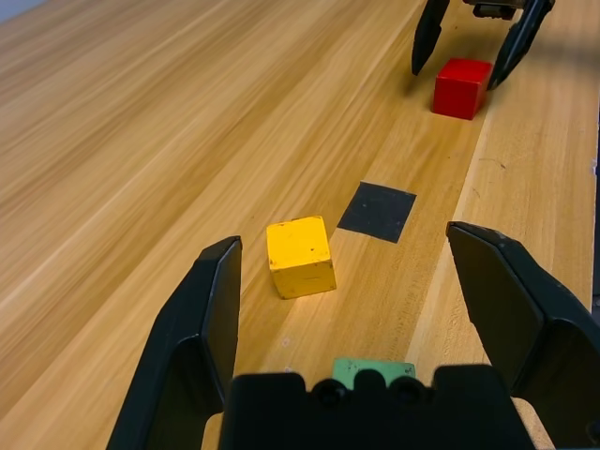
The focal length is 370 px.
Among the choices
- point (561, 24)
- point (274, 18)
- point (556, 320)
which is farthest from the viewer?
point (274, 18)

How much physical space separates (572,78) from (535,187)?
172mm

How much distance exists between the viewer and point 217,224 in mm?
314

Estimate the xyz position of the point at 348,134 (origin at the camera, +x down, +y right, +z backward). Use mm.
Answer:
(-91, 47, -365)

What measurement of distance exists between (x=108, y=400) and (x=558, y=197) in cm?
34.5

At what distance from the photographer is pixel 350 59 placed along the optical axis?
46.0 cm

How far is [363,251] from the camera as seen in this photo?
0.28 m

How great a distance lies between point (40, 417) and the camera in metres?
0.23

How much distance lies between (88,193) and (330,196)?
9.32 inches

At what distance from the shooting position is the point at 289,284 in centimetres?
24.8

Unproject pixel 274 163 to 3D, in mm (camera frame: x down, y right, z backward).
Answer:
(-61, -25, -353)

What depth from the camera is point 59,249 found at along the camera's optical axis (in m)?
0.32

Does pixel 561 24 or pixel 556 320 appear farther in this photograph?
pixel 561 24

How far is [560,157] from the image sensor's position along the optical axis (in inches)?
11.99

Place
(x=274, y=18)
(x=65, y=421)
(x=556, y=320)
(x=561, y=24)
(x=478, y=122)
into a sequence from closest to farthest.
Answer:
1. (x=556, y=320)
2. (x=65, y=421)
3. (x=478, y=122)
4. (x=561, y=24)
5. (x=274, y=18)

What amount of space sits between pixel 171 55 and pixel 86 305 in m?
0.39

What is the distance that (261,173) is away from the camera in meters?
0.35

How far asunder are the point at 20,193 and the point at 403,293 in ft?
1.25

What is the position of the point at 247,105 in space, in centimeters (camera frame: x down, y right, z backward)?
(-14.0, -6.0, -42.4)

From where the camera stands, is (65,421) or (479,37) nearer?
(65,421)

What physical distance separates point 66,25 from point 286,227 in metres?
0.68

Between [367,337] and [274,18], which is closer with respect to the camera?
[367,337]

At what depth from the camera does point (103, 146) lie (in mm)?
407
